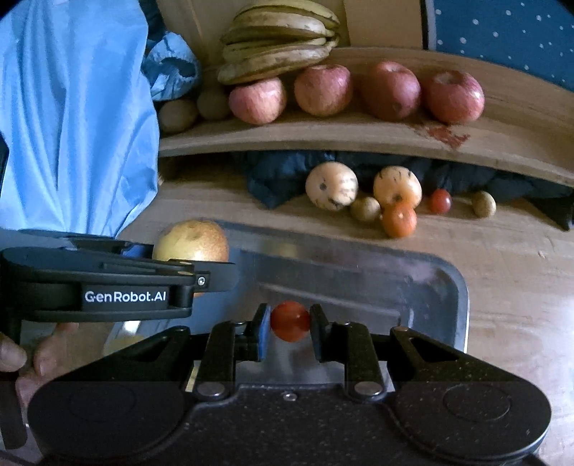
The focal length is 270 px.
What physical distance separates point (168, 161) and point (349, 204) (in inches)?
11.74

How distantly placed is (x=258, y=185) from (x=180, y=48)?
0.731 ft

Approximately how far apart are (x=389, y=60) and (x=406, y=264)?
0.233 meters

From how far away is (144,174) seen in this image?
33.1 cm

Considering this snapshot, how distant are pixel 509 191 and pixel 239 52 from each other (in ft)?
1.132

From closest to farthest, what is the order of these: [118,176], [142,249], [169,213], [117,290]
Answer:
1. [117,290]
2. [142,249]
3. [118,176]
4. [169,213]

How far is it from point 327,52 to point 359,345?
0.932 feet

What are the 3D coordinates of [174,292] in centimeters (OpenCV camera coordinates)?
(-5.1, 2.0, 11.0)

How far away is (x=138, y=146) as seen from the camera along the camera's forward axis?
0.300m

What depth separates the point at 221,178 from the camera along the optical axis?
0.358 metres

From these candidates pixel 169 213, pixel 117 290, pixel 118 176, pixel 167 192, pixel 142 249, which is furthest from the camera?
pixel 167 192

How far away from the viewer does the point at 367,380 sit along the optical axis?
0.059m

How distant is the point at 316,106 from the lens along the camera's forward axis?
0.254 m

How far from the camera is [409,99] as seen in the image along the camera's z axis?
215 mm

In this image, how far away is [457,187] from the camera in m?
0.239

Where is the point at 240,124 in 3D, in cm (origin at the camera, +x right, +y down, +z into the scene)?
(-6.2, -15.2, 30.6)

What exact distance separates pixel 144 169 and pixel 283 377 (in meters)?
0.320

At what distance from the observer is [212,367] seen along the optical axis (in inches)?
2.51

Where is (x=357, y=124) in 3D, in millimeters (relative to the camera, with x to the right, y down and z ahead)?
(70, -129, 255)

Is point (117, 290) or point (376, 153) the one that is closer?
point (117, 290)

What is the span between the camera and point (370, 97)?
236 mm

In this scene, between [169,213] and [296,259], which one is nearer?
[296,259]

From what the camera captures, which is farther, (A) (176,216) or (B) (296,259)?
(A) (176,216)
